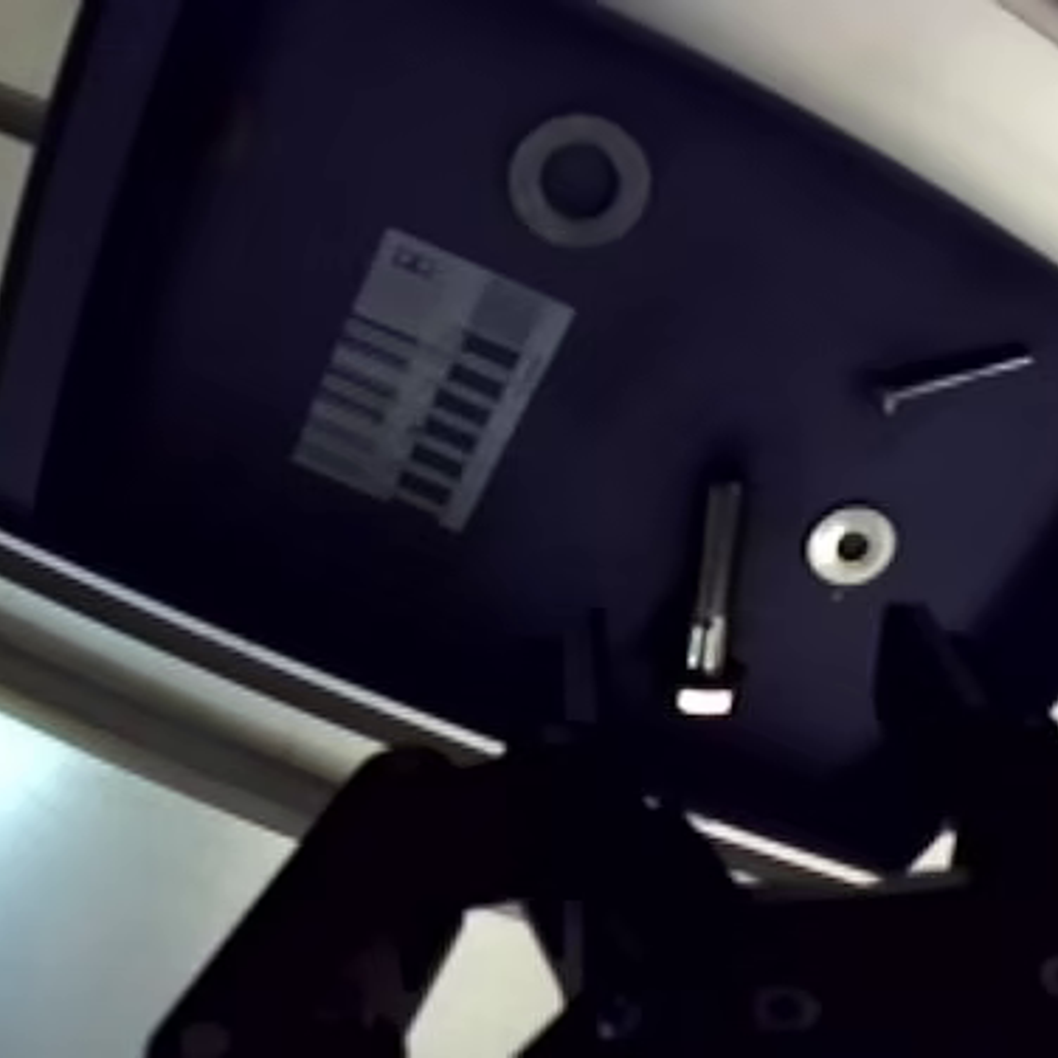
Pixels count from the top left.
If the small washer located at [853, 544] tows the printed label located at [434, 375] behind it, which way is the pair heading in the image, left or right?
[a] left
[b] right

b

If this image were projected onto a thin translucent screen, which side of the thin screw located at [952, 381] would the printed label located at [434, 375] seem to be on, left or right, to someone standing beside the projector?
[a] right
[b] left

b

Sliding the camera sideways to get the thin screw located at [952, 381] out of the shot quickest, which way should it move, left or right?
[a] left
[b] right

a

If the goal is to get the small washer located at [853, 544] farther from the photo's vertical midline, should I tap its right or left side?
[a] left
[b] right

a

Would a person facing the camera need to reach to their right to get the dark tray located at [215, 251]?
[a] no
[b] yes

b

